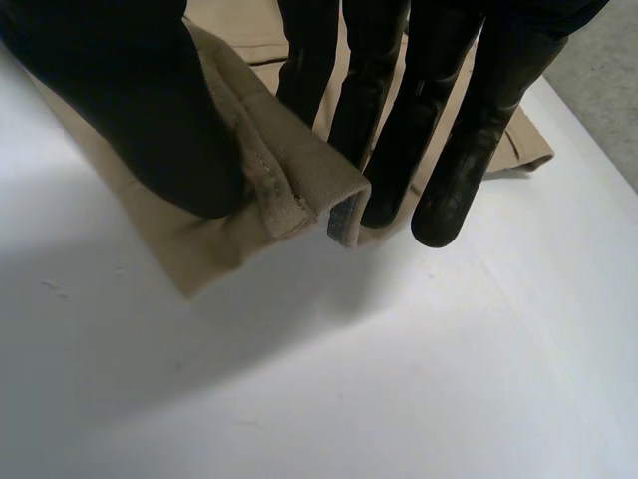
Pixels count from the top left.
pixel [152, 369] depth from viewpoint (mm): 102
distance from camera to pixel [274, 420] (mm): 113
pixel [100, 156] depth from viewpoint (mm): 122
